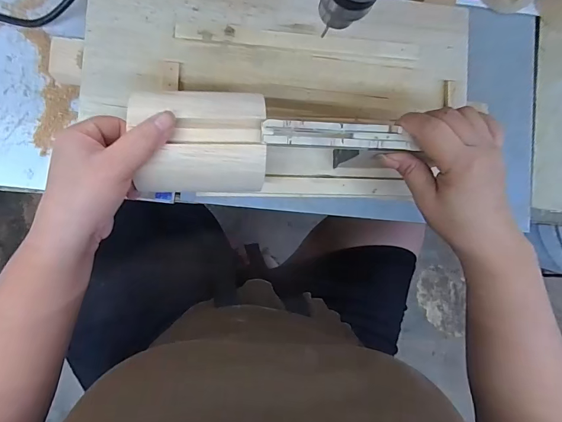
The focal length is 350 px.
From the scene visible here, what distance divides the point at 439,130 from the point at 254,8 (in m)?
0.22

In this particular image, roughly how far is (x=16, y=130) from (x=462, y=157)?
0.40m

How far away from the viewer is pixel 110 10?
0.32 metres

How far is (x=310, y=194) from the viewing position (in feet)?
1.10

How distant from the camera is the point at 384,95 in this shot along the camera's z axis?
0.36 metres

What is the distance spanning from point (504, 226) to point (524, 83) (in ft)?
0.88

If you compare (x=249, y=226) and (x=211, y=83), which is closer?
(x=211, y=83)

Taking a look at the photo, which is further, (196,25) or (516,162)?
(516,162)

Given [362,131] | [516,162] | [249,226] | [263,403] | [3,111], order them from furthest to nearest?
[249,226], [516,162], [3,111], [362,131], [263,403]

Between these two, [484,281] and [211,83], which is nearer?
[484,281]

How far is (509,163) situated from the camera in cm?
43.9

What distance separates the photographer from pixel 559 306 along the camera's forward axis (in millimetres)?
1225

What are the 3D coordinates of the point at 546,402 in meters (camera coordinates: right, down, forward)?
(0.192, 0.139, 0.269)

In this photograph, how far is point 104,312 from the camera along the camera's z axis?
42.4 centimetres

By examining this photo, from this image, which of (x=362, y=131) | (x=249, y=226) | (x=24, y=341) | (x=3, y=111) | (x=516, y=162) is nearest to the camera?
(x=24, y=341)

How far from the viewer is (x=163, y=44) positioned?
0.32 m

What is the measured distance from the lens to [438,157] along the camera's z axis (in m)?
0.26

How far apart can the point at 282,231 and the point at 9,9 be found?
2.772 feet

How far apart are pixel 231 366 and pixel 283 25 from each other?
315 mm

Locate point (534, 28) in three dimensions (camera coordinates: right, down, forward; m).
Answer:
(0.300, -0.217, 0.439)

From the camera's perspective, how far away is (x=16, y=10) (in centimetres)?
32.9

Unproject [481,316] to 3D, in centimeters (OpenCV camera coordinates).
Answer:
(15.4, 8.2, 28.3)

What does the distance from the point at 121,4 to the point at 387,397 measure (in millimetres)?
389
